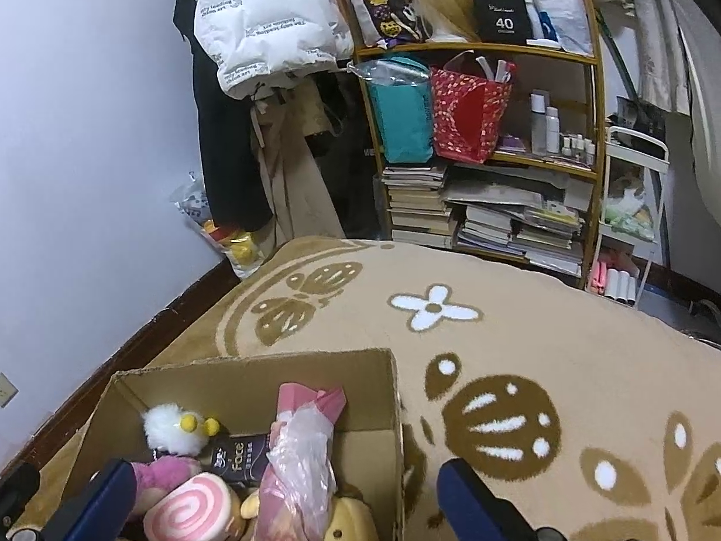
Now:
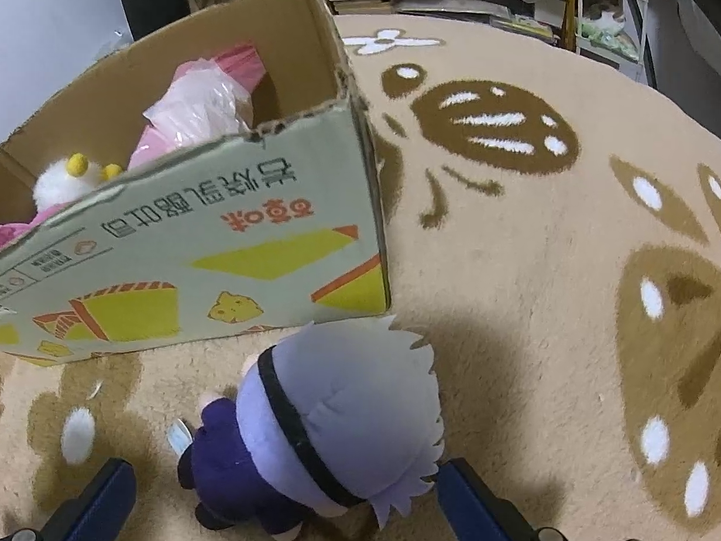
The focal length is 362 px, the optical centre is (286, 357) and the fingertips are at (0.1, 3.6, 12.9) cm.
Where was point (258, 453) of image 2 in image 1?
out of view
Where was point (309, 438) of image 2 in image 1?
out of view
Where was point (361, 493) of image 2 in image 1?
out of view
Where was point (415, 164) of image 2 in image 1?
[434, 472]
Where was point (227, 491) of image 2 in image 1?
out of view
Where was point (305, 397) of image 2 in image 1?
out of view
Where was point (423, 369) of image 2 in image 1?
out of view
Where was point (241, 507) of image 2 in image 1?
out of view
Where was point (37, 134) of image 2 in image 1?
[152, 380]
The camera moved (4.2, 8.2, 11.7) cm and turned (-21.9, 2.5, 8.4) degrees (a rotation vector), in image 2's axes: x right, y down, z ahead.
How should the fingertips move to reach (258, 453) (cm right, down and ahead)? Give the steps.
Same point in image 1: out of view, so can't triangulate
Depth: about 11.1 cm
Right of the camera = (x - centre x) * depth / focal length = (258 - 286) * 11.1 / 362 = -0.9 cm
Down from the camera = (y - centre y) * depth / focal length = (453 - 357) * 11.1 / 362 = 2.9 cm
Offset = (right, down, depth) - fingertips = (-0.9, 2.9, 11.1) - (0.1, 3.6, 12.9) = (-1.0, -0.7, -1.8) cm
Between the fingers? maybe
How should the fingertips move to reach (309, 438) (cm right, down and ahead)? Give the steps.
Same point in image 1: out of view, so can't triangulate
Depth: about 10.6 cm
Right of the camera = (x - centre x) * depth / focal length = (309 - 286) * 10.6 / 362 = 0.7 cm
Down from the camera = (y - centre y) * depth / focal length = (438 - 357) * 10.6 / 362 = 2.4 cm
Offset = (right, down, depth) - fingertips = (0.7, 2.4, 10.6) - (0.1, 3.6, 12.9) = (0.6, -1.2, -2.3) cm
Between the fingers? maybe
